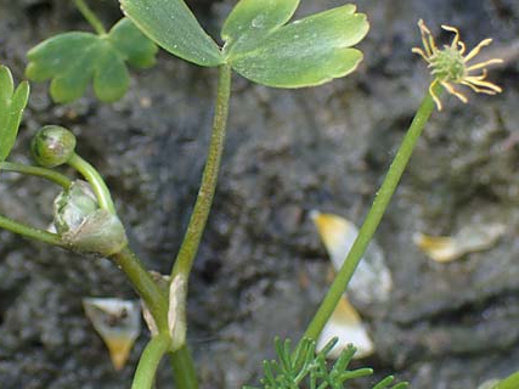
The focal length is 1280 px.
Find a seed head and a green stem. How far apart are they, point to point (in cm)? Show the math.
Seed head: pixel (455, 65), depth ~ 12.2 cm
Green stem: pixel (372, 220), depth ~ 12.6 cm
Offset across the image ~ 1.7 cm
Depth offset = 12.6 - 12.2 = 0.4 cm
Distance = sqrt(offset across the image**2 + depth offset**2) = sqrt(1.7**2 + 0.4**2) = 1.7 cm
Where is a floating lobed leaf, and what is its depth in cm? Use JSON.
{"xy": [248, 33], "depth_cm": 12.4}
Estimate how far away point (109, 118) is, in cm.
15.7
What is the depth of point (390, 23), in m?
0.171
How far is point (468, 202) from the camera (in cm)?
16.8
